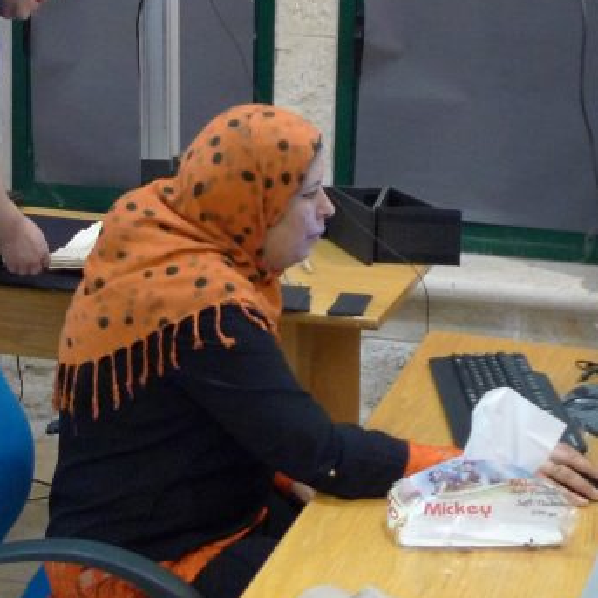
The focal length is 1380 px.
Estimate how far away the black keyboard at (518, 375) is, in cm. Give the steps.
Edge pixels: (429, 361), (586, 450)
True size ≈ 32.3 cm
Apparent size = √((586 − 429)² + (450 − 361)²) = 180 px
Depth = focal length × true size / apparent size = 1380 × 32.3 / 180 = 247.6 cm
